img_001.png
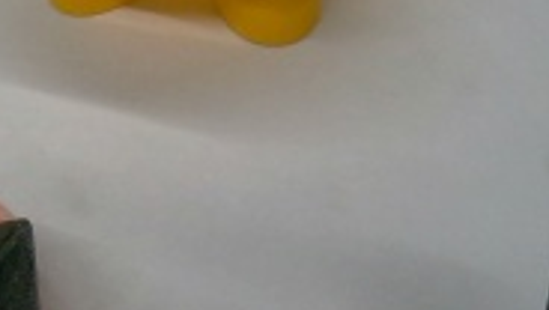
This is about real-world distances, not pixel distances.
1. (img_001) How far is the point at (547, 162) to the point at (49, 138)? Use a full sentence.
Between the point at (547, 162) and the point at (49, 138), the distance is 13.1 cm.
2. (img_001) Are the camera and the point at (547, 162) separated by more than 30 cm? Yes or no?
no
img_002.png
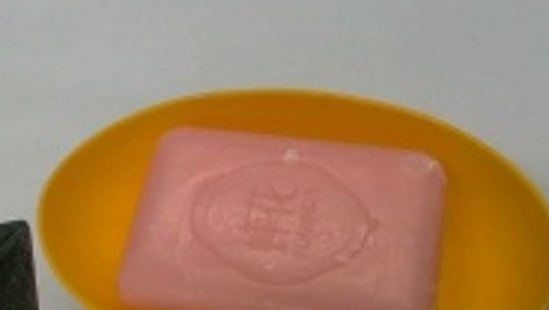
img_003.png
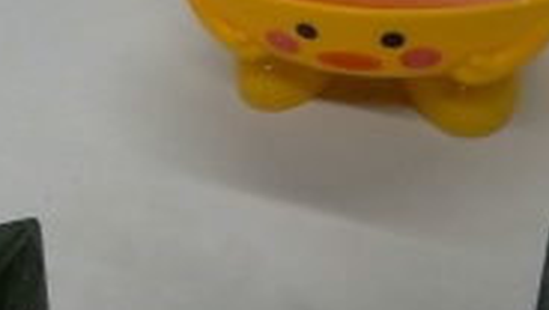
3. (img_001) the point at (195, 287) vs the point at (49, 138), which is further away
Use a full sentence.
Of the point at (195, 287) and the point at (49, 138), the more remote from the camera is the point at (49, 138).
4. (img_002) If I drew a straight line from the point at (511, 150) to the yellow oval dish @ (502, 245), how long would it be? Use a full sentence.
The segment joining the point at (511, 150) and the yellow oval dish @ (502, 245) has a length of 6.8 cm.
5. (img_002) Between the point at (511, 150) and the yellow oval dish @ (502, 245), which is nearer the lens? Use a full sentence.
Between the yellow oval dish @ (502, 245) and the point at (511, 150), the one more in the foreground is the yellow oval dish @ (502, 245).
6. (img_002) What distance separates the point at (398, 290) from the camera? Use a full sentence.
The point at (398, 290) lies at roughly 14.7 cm from the camera.
